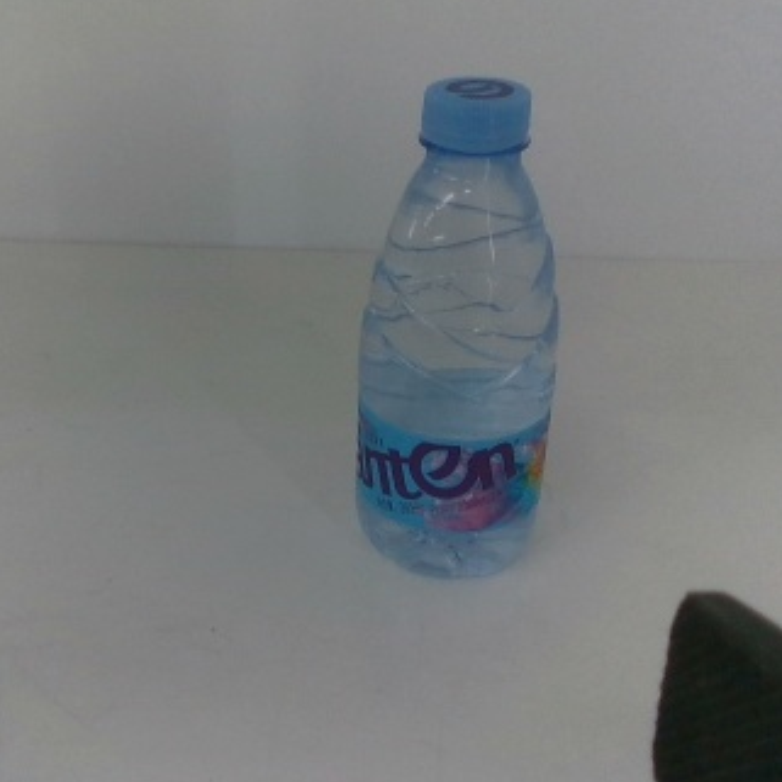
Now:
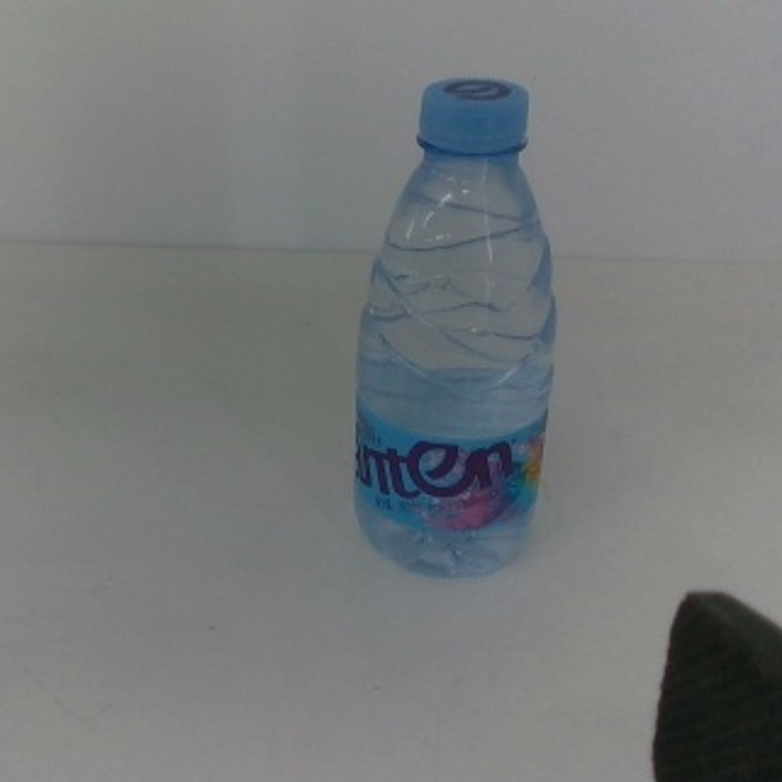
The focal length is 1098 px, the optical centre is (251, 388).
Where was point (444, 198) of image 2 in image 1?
[446, 198]
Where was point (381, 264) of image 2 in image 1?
[383, 264]
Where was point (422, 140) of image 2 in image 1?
[424, 139]
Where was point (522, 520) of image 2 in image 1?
[525, 521]
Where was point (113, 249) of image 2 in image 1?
[114, 249]
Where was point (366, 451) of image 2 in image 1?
[368, 452]
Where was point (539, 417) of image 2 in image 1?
[542, 418]
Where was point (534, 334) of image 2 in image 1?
[537, 335]
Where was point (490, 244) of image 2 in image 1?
[493, 244]
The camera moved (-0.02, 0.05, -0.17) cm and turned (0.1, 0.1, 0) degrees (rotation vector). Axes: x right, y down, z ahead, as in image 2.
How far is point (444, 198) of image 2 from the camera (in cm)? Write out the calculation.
Match in image 1: (446, 198)
Lens distortion: small
Without the rotation = (446, 198) rotated by (-0.1, -0.1, 0) degrees = (444, 200)
Shift in y = 200 - 198 = 2 px, too small to triangulate
Depth: about 32.8 cm
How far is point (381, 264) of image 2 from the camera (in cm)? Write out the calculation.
Match in image 1: (383, 264)
Lens distortion: small
Without the rotation = (383, 264) rotated by (-0.1, -0.1, 0) degrees = (381, 266)
Shift in y = 266 - 264 = 2 px, too small to triangulate
Depth: about 35.3 cm
